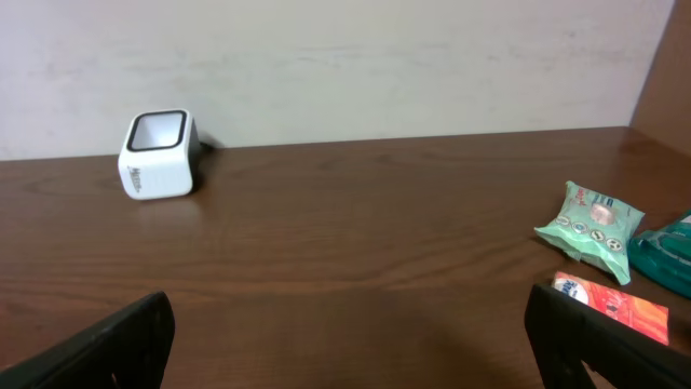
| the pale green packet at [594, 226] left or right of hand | right |
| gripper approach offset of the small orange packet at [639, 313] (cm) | 12.6 |
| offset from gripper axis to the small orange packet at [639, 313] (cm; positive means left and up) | [-21.9, -11.7] |
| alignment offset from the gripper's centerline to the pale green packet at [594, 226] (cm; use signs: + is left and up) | [-24.5, -9.9] |
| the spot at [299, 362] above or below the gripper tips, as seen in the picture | below |
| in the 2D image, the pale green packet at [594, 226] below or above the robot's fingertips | above |
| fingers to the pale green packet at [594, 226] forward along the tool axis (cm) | 22.5 |
